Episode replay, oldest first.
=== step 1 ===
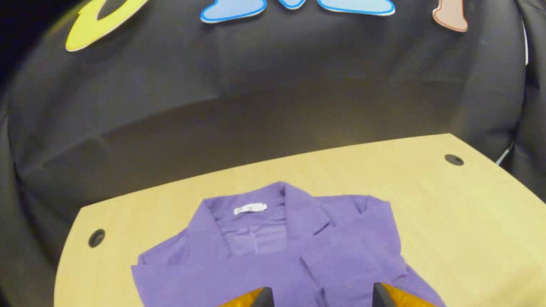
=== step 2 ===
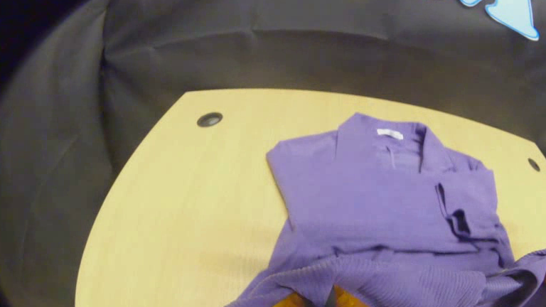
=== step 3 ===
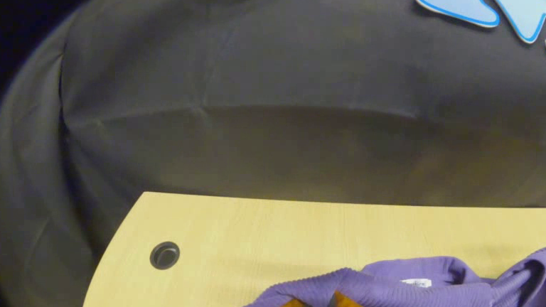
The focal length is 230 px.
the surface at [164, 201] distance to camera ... 0.451 m
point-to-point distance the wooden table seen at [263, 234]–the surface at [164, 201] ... 0.251 m
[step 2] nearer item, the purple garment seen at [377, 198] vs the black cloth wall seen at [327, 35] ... The purple garment
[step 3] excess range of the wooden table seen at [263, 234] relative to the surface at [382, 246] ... 0.055 m
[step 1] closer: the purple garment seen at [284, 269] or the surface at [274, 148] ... The purple garment seen at [284, 269]
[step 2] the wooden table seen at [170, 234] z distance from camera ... 0.299 m
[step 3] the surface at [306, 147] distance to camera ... 0.382 m
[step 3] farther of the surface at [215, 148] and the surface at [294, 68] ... The surface at [215, 148]
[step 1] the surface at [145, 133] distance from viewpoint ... 0.520 m
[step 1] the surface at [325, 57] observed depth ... 0.415 m
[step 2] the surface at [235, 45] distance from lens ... 0.574 m
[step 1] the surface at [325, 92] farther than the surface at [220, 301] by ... 0.255 m
